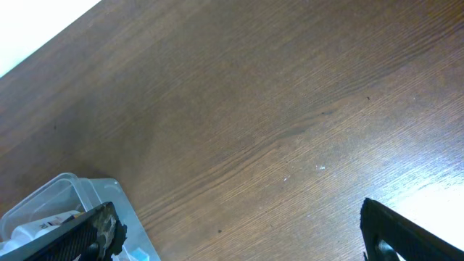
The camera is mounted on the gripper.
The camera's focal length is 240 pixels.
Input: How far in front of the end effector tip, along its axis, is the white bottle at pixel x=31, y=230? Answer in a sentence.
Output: The forward offset of the white bottle at pixel x=31, y=230 from the gripper's fingertips along the gripper's pointing direction is 15.6 cm.
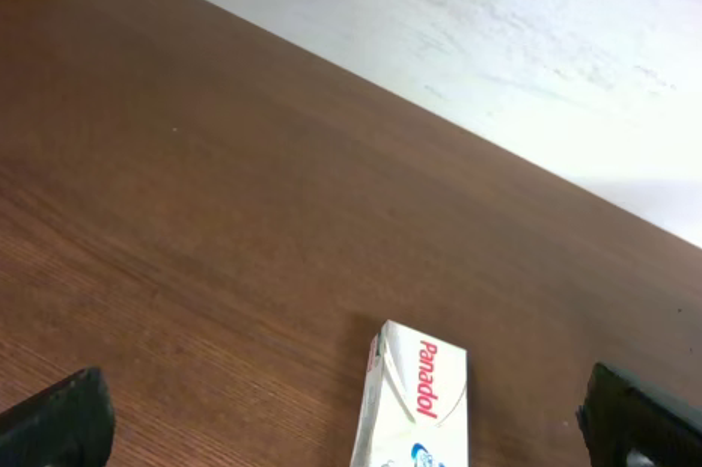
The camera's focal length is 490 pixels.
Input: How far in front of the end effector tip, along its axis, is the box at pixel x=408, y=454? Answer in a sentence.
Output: The forward offset of the box at pixel x=408, y=454 from the gripper's fingertips along the gripper's pointing direction is 8.2 cm.
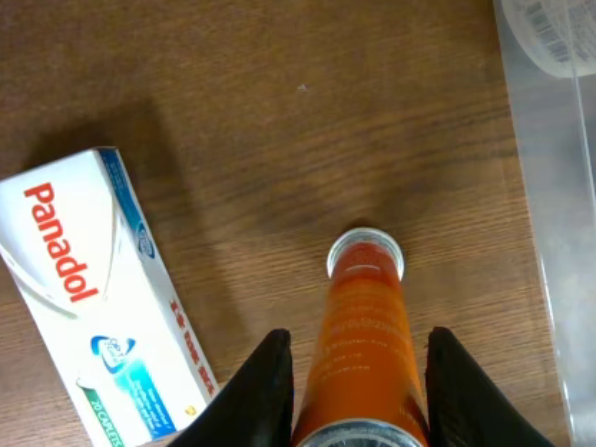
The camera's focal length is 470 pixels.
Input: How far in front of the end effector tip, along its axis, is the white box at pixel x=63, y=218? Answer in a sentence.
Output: The forward offset of the white box at pixel x=63, y=218 from the gripper's fingertips along the gripper's pointing direction is 8.6 cm.
